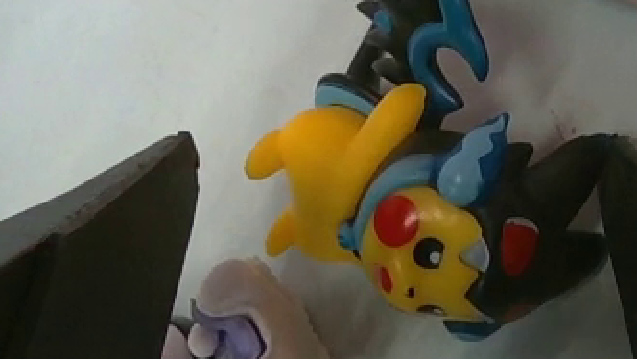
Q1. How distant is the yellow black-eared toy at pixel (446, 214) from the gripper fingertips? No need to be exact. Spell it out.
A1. Three centimetres

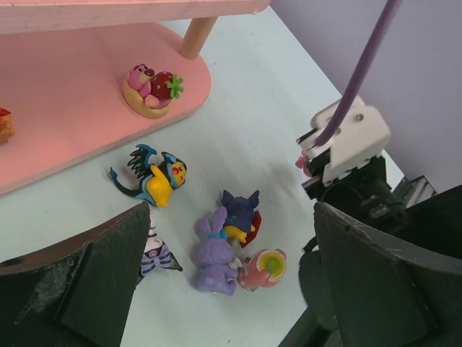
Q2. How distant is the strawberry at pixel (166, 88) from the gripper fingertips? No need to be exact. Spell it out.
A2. Twenty-one centimetres

